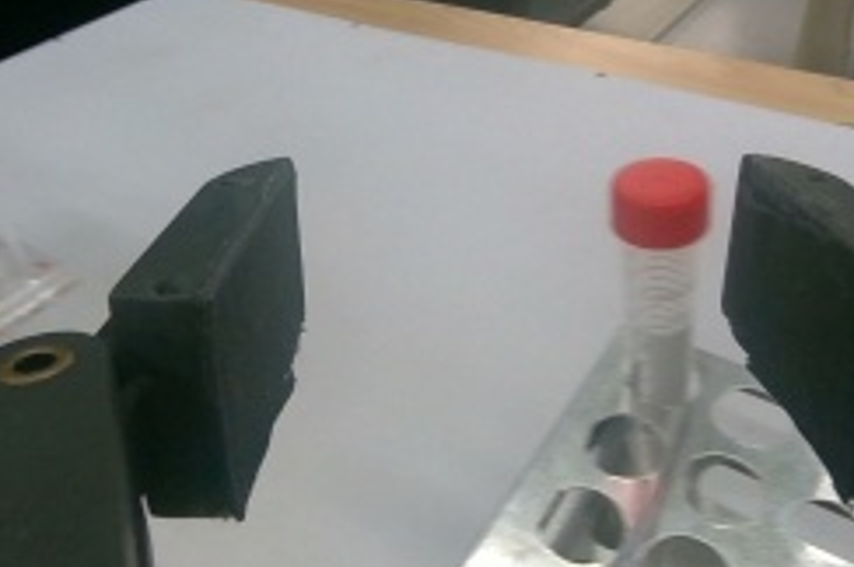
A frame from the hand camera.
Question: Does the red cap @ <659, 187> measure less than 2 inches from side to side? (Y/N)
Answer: Y.

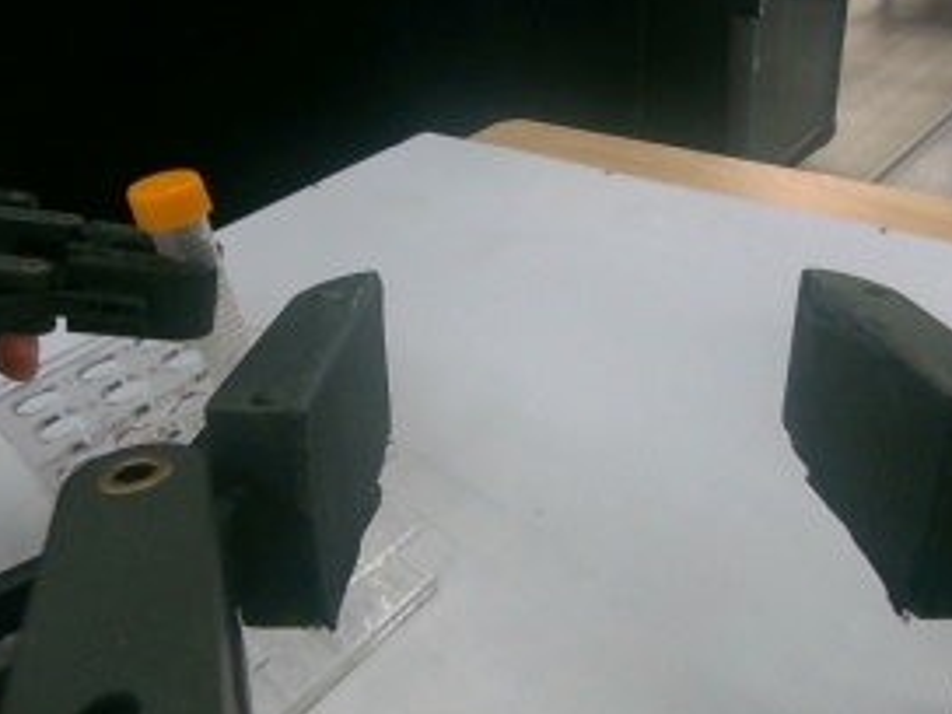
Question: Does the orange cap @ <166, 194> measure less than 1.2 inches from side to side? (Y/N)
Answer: Y.

